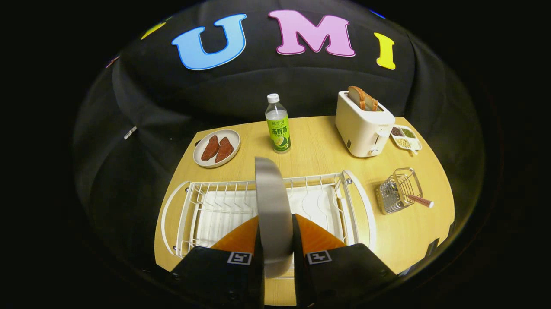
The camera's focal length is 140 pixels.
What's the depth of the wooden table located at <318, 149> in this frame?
The wooden table located at <318, 149> has a depth from the camera of 44.8 cm.

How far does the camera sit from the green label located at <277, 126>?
The distance between the lens and the green label located at <277, 126> is 36.9 cm.

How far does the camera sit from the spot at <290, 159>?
Seen from the camera, the spot at <290, 159> lies at a depth of 43.5 cm.

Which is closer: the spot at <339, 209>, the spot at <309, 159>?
Depth-wise, of the spot at <339, 209> and the spot at <309, 159>, the nearer is the spot at <339, 209>.

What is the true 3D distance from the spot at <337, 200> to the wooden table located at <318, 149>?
Measured in 3D, the distance from the spot at <337, 200> to the wooden table located at <318, 149> is 20.3 cm.

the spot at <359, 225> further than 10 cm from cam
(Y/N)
Y

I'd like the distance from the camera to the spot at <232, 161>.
Seen from the camera, the spot at <232, 161> lies at a depth of 46.0 cm.

